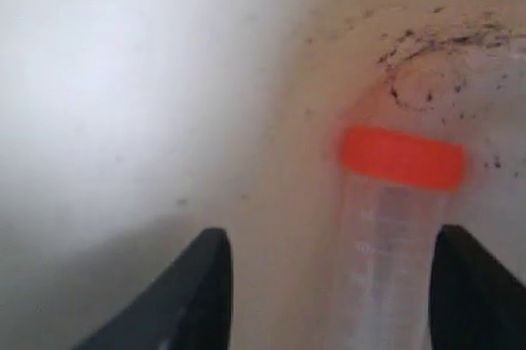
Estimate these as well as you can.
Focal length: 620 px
The distance from the camera to the orange cap is 6 inches.
